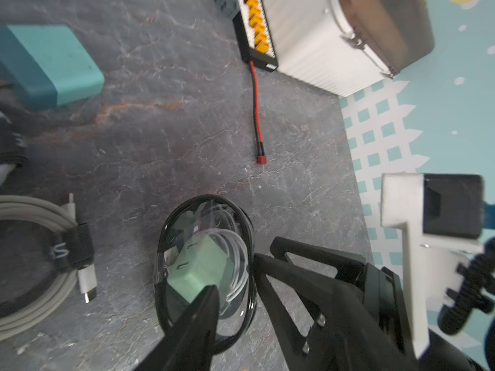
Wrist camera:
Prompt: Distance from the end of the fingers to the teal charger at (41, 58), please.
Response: approx. 19.5 cm

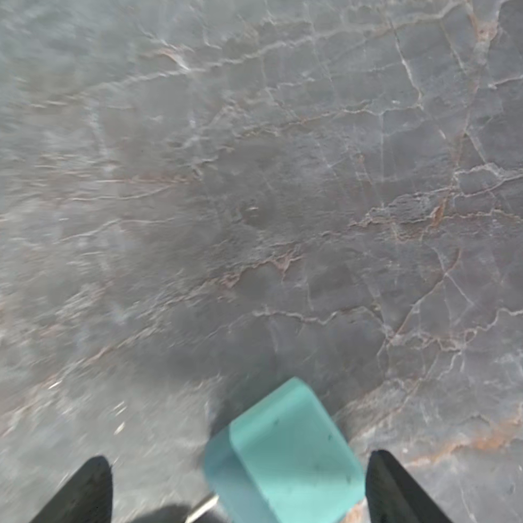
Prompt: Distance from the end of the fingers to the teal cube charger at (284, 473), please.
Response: approx. 3.2 cm

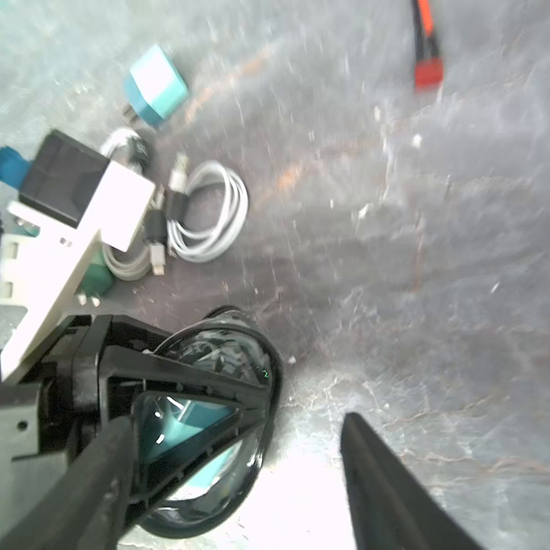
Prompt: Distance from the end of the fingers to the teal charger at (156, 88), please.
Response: approx. 25.4 cm

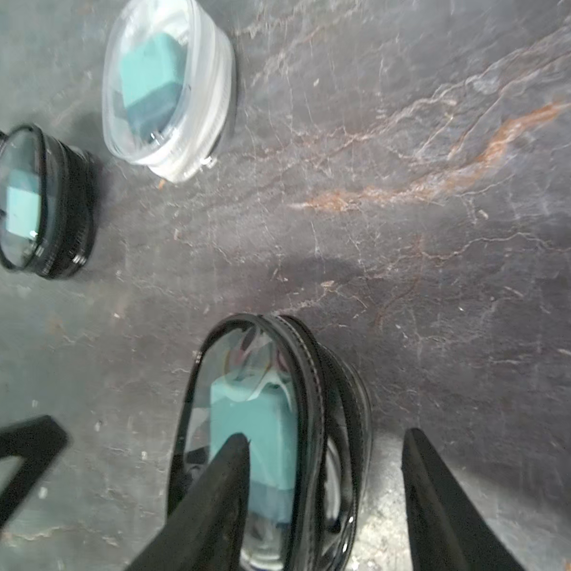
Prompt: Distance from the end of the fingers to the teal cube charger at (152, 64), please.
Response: approx. 21.4 cm

